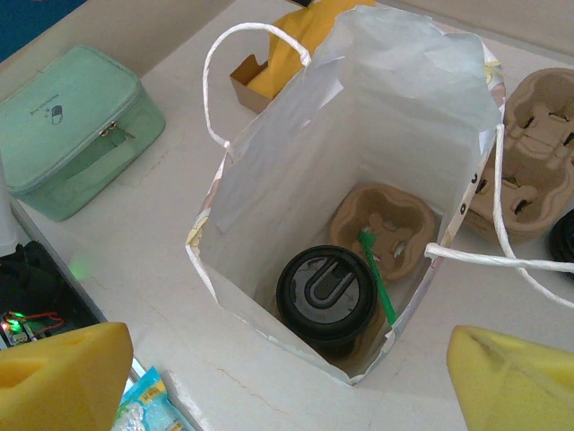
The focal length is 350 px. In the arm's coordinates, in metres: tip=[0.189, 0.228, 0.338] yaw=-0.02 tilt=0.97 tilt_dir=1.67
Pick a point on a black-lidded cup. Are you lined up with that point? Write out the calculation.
Black-lidded cup: at (325, 287)
Spot straight below the gripper: (338, 389)
Offset right in the image ≈ -0.002 m
Offset up in the image ≈ 0.075 m
Image right, in the arm's axes = (cos(yaw), sin(yaw)) = (cos(-0.02), sin(-0.02)) = (1.000, -0.020)
Image up, in the arm's axes = (-sin(yaw), cos(yaw)) = (0.020, 1.000)
Move = offset right · image right + offset up · image up = -0.002 · (1.000, -0.020) + 0.075 · (0.020, 1.000) = (-0.001, 0.075) m
New position = tip + move = (0.189, 0.228) + (-0.001, 0.075) = (0.188, 0.303) m
Distance to move = √((-0.001)² + 0.075²) = 0.075 m
Lined up (within 0.02 m)? 0.075 ≥ 0.02, so no
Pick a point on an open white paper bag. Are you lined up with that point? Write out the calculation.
Open white paper bag: at (296, 180)
Spot straight below the gripper: (338, 389)
Offset right in the image ≈ -0.020 m
Offset up in the image ≈ 0.159 m
Image right, in the arm's axes = (cos(yaw), sin(yaw)) = (cos(-0.02), sin(-0.02)) = (1.000, -0.020)
Image up, in the arm's axes = (-sin(yaw), cos(yaw)) = (0.020, 1.000)
Move = offset right · image right + offset up · image up = -0.020 · (1.000, -0.020) + 0.159 · (0.020, 1.000) = (-0.017, 0.159) m
New position = tip + move = (0.189, 0.228) + (-0.017, 0.159) = (0.172, 0.387) m
Distance to move = √((-0.017)² + 0.159²) = 0.160 m
Lined up (within 0.02 m)? 0.160 ≥ 0.02, so no
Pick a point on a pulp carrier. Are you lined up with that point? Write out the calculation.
Pulp carrier: at (381, 224)
Spot straight below the gripper: (338, 389)
Offset right in the image ≈ 0.065 m
Offset up in the image ≈ 0.187 m
Image right, in the arm's axes = (cos(yaw), sin(yaw)) = (cos(-0.02), sin(-0.02)) = (1.000, -0.020)
Image up, in the arm's axes = (-sin(yaw), cos(yaw)) = (0.020, 1.000)
Move = offset right · image right + offset up · image up = 0.065 · (1.000, -0.020) + 0.187 · (0.020, 1.000) = (0.069, 0.186) m
New position = tip + move = (0.189, 0.228) + (0.069, 0.186) = (0.258, 0.414) m
Distance to move = √(0.069² + 0.186²) = 0.198 m
Lined up (within 0.02 m)? 0.198 ≥ 0.02, so no
